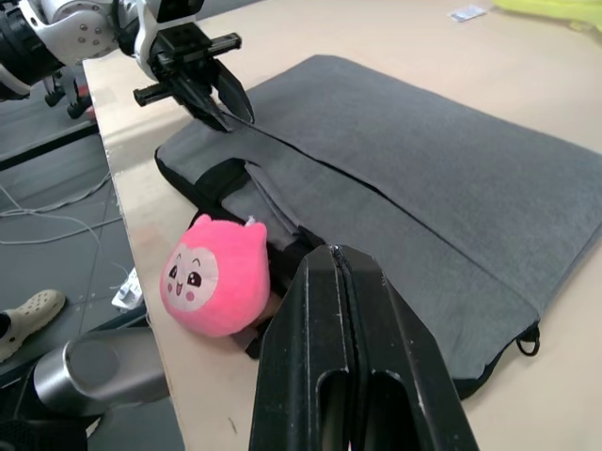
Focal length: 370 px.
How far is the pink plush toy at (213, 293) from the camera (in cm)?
26.3
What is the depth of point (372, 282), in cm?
7.5
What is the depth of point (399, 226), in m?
0.28
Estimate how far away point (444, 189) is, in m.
0.30
